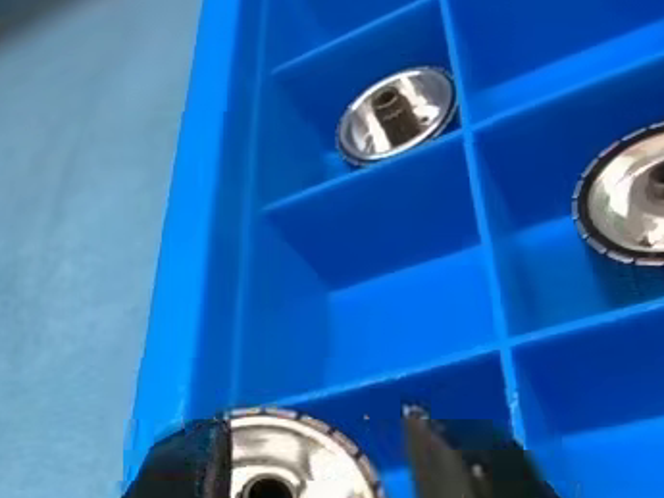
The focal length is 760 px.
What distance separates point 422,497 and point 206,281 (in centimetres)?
7.4

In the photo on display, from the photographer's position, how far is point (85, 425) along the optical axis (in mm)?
240

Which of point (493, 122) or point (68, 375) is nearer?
point (493, 122)

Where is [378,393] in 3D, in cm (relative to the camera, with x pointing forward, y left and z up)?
(13.5, -0.8, -2.6)

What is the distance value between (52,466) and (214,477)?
182 mm

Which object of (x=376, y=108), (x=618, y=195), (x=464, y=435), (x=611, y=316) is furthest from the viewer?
(x=376, y=108)

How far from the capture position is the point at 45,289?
11.92 inches

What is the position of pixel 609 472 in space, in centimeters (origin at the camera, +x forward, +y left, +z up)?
(14.6, -5.2, -4.2)

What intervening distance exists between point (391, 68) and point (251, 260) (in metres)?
0.070

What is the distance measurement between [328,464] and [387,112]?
105 mm

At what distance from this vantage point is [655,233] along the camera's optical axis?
14.9 cm

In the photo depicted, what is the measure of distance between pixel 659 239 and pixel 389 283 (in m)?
0.065

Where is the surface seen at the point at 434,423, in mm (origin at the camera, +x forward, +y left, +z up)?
(90, -12, -21)

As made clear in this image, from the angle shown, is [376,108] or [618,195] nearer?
[618,195]

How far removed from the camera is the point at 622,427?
0.490 ft

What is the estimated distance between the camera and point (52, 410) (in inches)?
9.99

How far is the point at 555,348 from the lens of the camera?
0.431 ft

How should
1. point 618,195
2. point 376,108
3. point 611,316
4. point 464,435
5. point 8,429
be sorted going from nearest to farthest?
point 464,435 < point 611,316 < point 618,195 < point 376,108 < point 8,429

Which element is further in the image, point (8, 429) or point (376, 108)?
point (8, 429)

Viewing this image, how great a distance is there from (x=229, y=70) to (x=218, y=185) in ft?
0.127

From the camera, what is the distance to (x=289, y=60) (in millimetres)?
220

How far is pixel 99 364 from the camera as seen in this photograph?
0.257m

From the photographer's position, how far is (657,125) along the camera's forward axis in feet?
0.529
